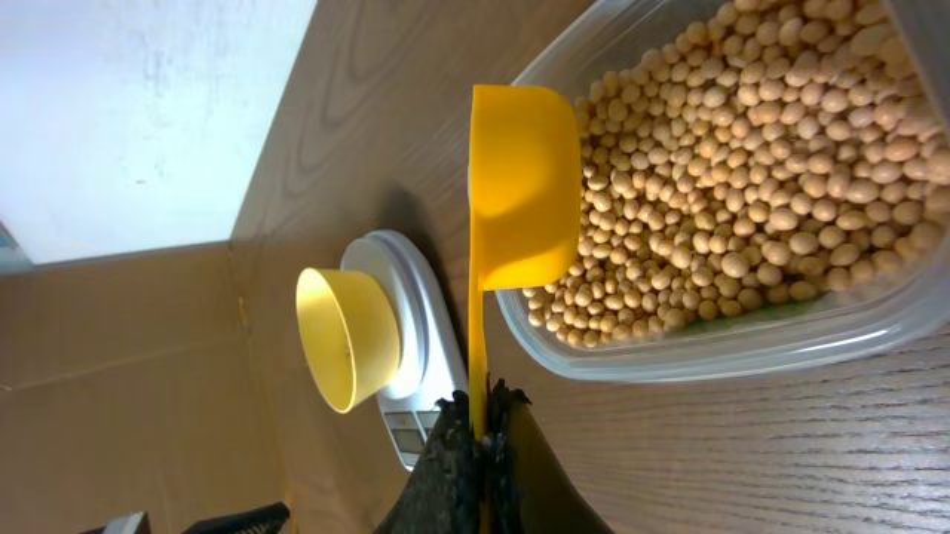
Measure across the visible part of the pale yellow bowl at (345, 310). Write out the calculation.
Real size ≈ 10.0 cm
Edges: (333, 270), (365, 398)
Apparent size = √((365 - 333)² + (398 - 270)²) = 132 px
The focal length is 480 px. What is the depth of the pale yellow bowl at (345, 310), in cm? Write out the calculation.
Distance from the camera = focal length × real size / apparent size = 480 × 10.0 / 132 = 36.4 cm
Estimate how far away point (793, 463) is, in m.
0.195
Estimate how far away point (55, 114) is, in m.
0.550
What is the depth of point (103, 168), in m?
0.680
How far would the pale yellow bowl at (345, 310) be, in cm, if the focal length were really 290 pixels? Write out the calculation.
Distance from the camera = focal length × real size / apparent size = 290 × 10.0 / 132 = 22.0 cm
